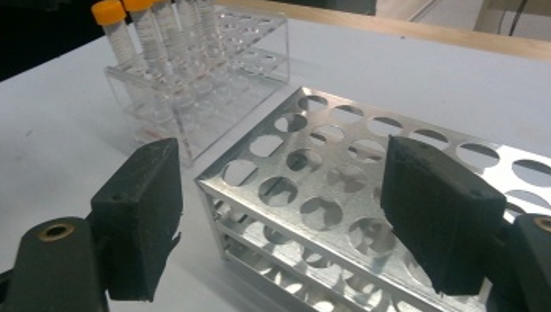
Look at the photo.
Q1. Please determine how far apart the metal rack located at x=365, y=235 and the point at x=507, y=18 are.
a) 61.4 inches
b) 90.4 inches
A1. a

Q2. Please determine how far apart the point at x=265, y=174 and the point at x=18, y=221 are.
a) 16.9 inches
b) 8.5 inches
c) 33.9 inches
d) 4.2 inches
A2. b

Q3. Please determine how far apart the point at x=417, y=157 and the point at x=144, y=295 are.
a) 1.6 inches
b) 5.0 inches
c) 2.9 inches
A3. c

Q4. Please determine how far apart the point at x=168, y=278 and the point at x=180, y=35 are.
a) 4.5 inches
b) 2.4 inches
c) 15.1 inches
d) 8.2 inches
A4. d

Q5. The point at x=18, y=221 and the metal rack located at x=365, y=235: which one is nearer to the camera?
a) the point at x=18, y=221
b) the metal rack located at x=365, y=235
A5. b

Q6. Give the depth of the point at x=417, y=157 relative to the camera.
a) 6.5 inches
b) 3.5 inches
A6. b

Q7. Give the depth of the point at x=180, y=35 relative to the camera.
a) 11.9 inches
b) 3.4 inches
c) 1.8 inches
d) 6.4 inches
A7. a

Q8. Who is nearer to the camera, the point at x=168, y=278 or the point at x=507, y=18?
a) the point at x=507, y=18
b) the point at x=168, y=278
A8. b

